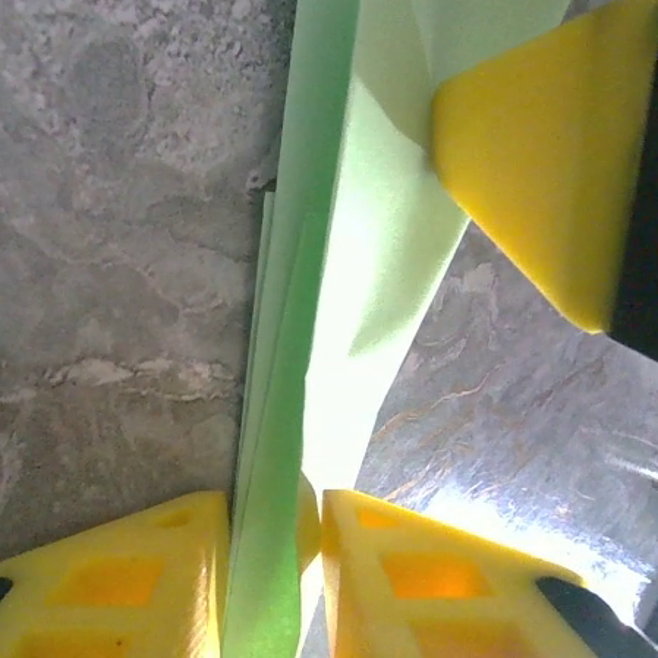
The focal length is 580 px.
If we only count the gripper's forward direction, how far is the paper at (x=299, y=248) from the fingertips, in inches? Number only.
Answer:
0.6
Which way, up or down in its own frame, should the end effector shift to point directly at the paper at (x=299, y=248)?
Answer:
up
